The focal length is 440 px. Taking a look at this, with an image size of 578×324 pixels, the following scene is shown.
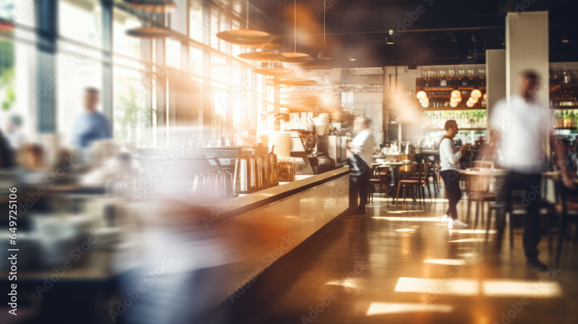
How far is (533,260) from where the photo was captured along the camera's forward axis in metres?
4.66

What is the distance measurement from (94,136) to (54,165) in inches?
16.0

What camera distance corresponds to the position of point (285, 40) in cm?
789

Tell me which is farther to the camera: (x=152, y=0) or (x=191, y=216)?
(x=152, y=0)

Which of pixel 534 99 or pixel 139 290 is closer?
pixel 139 290

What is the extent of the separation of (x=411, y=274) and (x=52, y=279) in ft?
10.5

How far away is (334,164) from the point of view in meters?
7.07

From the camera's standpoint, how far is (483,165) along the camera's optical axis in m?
6.50

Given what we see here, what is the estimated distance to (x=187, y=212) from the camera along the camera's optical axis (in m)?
2.59

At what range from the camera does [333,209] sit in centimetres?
662

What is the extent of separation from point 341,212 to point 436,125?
9.01 m

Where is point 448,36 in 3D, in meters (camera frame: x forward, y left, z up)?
(10.69, -3.90, 3.06)

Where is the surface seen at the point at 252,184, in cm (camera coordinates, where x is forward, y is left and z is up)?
(370, 31, -19)

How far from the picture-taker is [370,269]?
4.26 meters

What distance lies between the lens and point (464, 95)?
14430 mm

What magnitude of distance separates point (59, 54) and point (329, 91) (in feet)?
34.6

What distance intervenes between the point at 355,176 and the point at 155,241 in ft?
18.8

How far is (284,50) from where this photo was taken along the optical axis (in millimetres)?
5469

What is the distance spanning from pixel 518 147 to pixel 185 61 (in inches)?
211

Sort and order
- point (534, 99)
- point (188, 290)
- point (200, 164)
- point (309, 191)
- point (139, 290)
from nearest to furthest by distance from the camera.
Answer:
1. point (139, 290)
2. point (188, 290)
3. point (200, 164)
4. point (534, 99)
5. point (309, 191)

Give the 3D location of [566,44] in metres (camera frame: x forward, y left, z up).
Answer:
(10.87, -6.90, 2.92)

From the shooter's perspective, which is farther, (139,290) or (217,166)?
(217,166)

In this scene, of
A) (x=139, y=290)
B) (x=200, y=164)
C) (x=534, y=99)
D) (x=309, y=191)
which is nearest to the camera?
(x=139, y=290)
